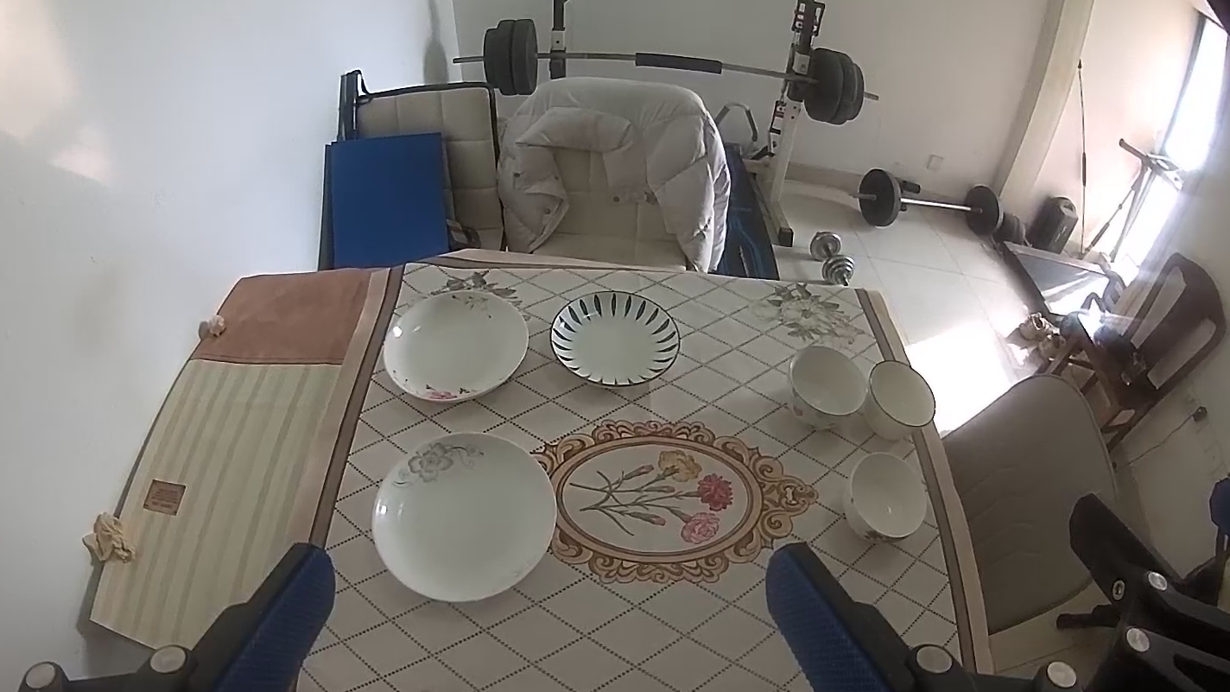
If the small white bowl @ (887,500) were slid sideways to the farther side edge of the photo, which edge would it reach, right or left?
Left.
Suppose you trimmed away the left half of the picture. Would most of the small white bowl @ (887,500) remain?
Yes.
